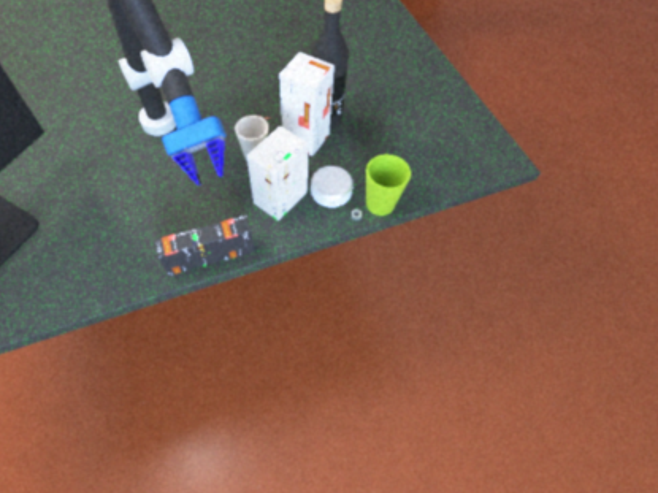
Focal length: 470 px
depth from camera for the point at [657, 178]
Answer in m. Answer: 2.17 meters.
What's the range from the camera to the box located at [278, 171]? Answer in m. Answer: 0.83 meters.
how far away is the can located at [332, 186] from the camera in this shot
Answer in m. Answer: 0.96 meters.
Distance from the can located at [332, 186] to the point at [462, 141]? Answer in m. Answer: 0.33 meters.
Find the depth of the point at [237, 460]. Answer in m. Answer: 1.52 meters.
